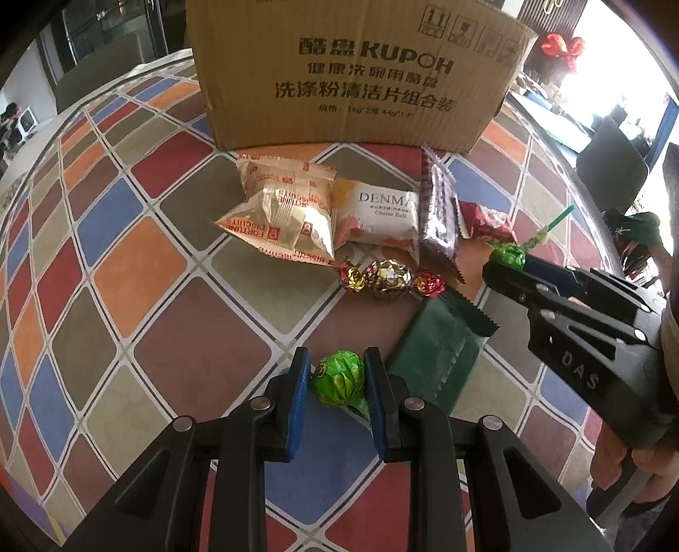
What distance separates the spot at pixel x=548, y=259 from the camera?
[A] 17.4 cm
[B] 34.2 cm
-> A
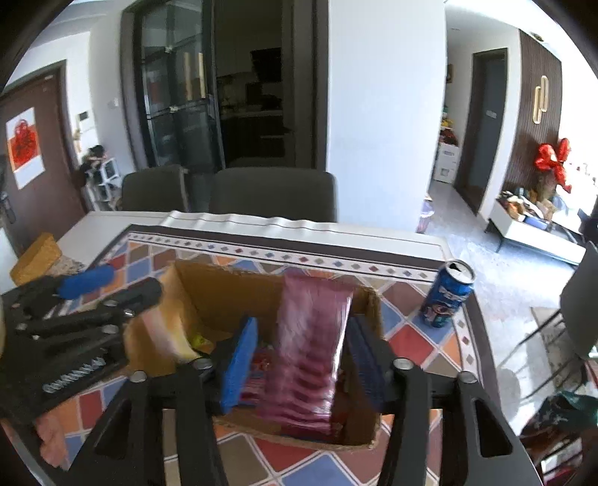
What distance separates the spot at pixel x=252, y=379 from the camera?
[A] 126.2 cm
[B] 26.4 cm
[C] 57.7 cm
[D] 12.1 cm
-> B
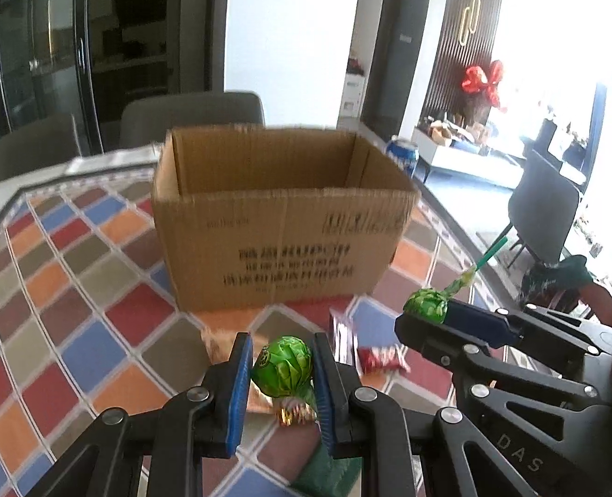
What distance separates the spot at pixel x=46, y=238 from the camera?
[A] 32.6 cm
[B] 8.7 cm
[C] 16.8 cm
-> A
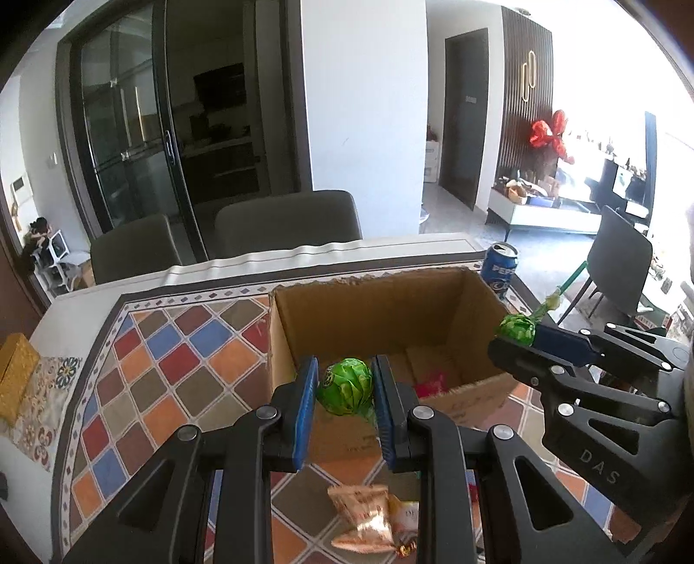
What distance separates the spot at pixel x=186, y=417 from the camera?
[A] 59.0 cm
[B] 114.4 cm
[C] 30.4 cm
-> C
